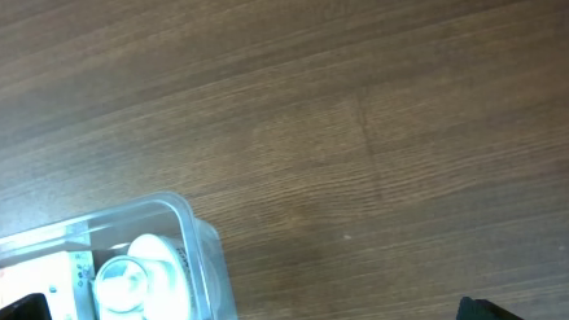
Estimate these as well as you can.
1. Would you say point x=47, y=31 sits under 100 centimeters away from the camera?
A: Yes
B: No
A: Yes
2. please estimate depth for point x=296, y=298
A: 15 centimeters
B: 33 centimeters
B: 33 centimeters
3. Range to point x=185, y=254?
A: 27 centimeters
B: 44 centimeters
A: 27 centimeters
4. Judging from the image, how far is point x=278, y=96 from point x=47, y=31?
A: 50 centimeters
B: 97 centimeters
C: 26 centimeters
C: 26 centimeters
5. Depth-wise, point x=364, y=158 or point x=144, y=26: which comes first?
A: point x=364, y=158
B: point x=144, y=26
A: point x=364, y=158
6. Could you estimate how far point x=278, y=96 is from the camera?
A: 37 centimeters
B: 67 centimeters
A: 37 centimeters
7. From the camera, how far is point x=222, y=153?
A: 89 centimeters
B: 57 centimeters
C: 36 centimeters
C: 36 centimeters
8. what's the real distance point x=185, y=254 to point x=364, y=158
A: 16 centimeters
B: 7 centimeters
A: 16 centimeters
